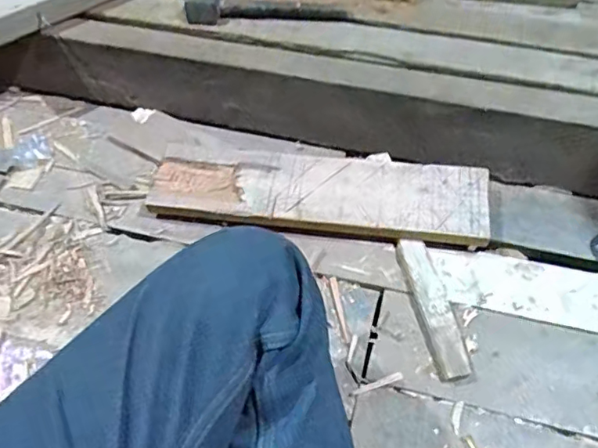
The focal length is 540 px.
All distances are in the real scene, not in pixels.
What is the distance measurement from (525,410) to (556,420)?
0.03m

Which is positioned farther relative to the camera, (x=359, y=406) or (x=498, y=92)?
(x=498, y=92)

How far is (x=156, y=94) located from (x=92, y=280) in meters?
0.32

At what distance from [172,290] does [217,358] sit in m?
0.07

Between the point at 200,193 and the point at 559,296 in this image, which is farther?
the point at 200,193

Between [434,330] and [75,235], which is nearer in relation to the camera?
[434,330]

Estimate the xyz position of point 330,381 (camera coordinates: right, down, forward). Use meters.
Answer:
(0.028, 0.137, 0.473)

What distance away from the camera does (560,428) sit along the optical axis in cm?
60.4

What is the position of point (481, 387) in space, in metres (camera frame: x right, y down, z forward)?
(0.213, 0.191, 0.632)

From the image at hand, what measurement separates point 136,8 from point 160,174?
1.035ft

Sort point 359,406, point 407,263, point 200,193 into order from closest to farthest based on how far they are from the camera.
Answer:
1. point 359,406
2. point 407,263
3. point 200,193

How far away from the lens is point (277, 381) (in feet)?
1.42

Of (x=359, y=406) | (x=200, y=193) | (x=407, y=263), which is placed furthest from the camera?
(x=200, y=193)

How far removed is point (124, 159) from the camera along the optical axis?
34.12 inches

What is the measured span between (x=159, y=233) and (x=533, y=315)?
1.692 ft

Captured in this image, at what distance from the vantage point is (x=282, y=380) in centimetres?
43.5

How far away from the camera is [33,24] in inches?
33.10

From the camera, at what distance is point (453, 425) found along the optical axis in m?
0.61

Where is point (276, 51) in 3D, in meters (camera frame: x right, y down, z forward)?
(-0.034, -0.266, 0.833)

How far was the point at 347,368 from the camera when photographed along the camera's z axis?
659mm

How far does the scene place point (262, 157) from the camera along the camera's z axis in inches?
31.44

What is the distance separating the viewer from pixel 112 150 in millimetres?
884

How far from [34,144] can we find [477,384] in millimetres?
741
